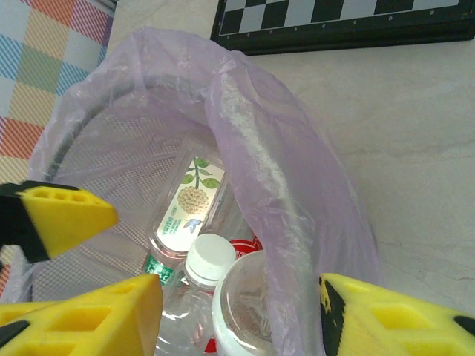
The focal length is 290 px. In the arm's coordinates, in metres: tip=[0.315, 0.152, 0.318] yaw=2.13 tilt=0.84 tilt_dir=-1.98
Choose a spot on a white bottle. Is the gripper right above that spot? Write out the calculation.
White bottle: at (185, 333)
Where the gripper would land: (271, 279)
Error right in the image ~ -0.126 m
Error up in the image ~ -0.062 m
Image right, in the arm's axes = (cos(yaw), sin(yaw)) = (cos(2.13), sin(2.13)) = (-0.531, 0.848)
Image up, in the arm's axes = (-sin(yaw), cos(yaw)) = (-0.848, -0.531)
Move = error right * image right + error up * image up = -0.126 * (-0.531, 0.848) + (-0.062) * (-0.848, -0.531) = (0.119, -0.074) m
Target = tip + move = (0.315, 0.152) + (0.119, -0.074) = (0.434, 0.078) m
Length of the move = sqrt(0.119**2 + (-0.074)**2) = 0.140 m
Lined up (within 0.02 m)? 0.140 >= 0.02, so no
